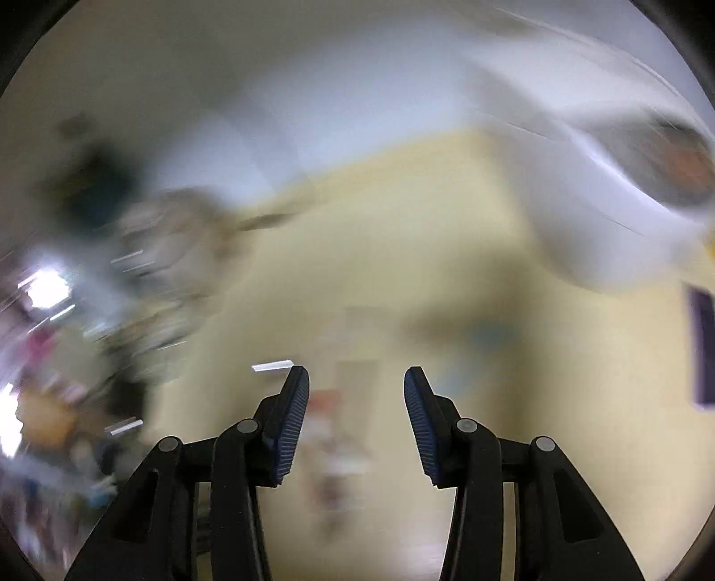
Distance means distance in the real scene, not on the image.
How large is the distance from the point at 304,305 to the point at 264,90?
354mm

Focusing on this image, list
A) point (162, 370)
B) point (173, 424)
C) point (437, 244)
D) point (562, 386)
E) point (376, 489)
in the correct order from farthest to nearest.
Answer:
1. point (162, 370)
2. point (173, 424)
3. point (437, 244)
4. point (376, 489)
5. point (562, 386)

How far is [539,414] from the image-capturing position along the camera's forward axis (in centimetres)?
19.2

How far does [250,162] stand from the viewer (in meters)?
0.444

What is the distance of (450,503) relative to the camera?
18.6cm

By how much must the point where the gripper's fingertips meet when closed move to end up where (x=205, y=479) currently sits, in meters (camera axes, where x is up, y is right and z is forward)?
(-0.016, -0.045, -0.067)

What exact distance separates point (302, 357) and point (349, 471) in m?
0.149

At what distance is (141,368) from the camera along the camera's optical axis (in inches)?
16.39

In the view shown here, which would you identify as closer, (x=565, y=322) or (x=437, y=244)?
(x=565, y=322)

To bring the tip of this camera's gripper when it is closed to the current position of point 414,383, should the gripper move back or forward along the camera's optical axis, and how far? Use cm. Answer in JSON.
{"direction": "back", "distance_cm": 3.0}

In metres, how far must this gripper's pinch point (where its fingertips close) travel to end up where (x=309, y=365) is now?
0.205

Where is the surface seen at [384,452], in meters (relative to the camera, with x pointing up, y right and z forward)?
(-0.143, 0.031, 0.239)

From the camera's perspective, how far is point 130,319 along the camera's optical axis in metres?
0.560

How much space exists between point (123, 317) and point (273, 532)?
64.8cm

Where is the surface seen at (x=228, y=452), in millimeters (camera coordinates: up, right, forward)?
(-41, -35, 64)

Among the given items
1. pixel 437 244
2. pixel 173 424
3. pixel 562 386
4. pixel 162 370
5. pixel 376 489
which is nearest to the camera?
pixel 562 386

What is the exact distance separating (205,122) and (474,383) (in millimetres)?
558

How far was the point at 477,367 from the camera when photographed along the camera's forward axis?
0.240 meters

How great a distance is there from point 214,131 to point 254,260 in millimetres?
260

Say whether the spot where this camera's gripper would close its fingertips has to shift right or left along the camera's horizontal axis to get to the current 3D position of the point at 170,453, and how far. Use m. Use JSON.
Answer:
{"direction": "left", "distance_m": 0.055}

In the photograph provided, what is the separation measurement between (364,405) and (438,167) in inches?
14.80

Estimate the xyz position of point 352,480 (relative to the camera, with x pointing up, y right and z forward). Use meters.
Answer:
(-0.176, 0.000, 0.235)

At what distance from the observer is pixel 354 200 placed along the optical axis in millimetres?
441

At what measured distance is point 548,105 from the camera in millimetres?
270

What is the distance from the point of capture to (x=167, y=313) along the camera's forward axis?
0.539 m

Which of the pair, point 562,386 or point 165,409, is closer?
point 562,386

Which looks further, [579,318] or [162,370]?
[162,370]
